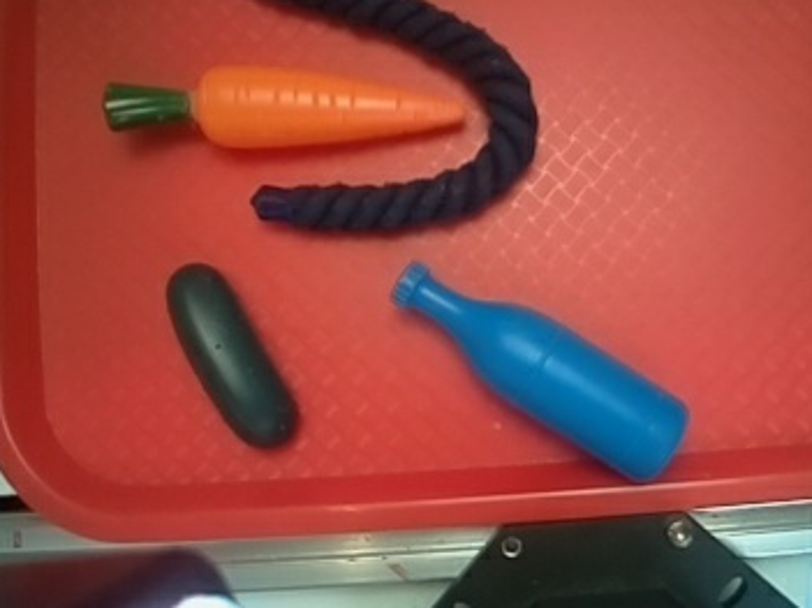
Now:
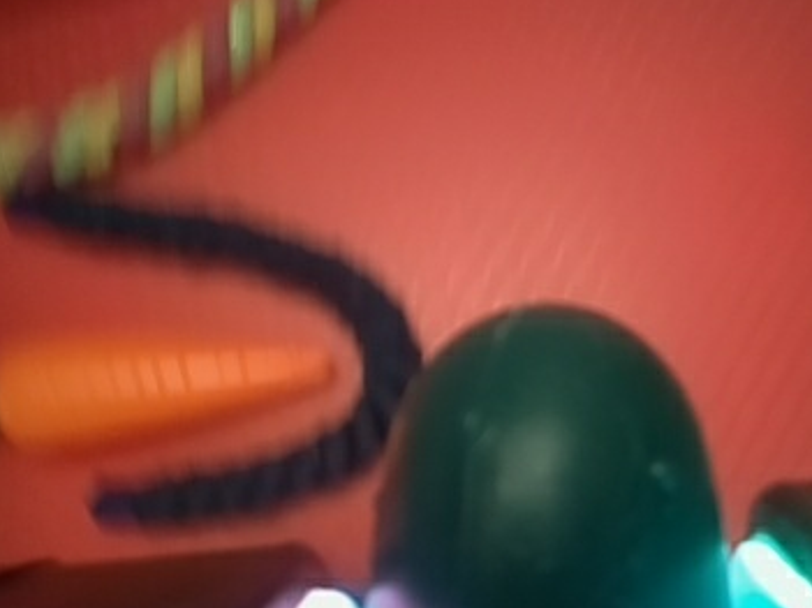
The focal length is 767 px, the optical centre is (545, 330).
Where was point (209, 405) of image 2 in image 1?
[361, 134]
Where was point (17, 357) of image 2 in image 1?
[214, 67]
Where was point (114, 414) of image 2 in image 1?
[286, 126]
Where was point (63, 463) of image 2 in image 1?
[231, 167]
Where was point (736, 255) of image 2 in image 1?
[809, 95]
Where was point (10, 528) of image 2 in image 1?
[179, 212]
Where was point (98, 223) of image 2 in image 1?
out of view
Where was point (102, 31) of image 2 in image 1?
out of view
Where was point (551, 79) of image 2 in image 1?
out of view
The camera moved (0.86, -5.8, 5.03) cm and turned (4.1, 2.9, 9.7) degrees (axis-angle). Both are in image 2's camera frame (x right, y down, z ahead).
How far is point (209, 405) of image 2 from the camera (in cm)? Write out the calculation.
In image 1: (361, 134)
Lens distortion: small
Corrected for the turn = (361, 134) rotated by (-4.1, -2.9, -9.7) degrees = (297, 226)
Parallax in y = 226 - 405 = -179 px
Pixels from centre = 226 - 330 = -104 px
Depth = (focal length * move down - pixels from centre * move ahead) / parallax = (767 * (-5.8) - (-104) * 5.03) / (-179) = (-4448.6 - (-523.12)) / (-179) = -3925.48 / (-179) = 21.9 cm
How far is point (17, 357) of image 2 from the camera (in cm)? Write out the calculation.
In image 1: (214, 67)
Lens distortion: too large to triangulate
Depth by eye ~ 20.6 cm
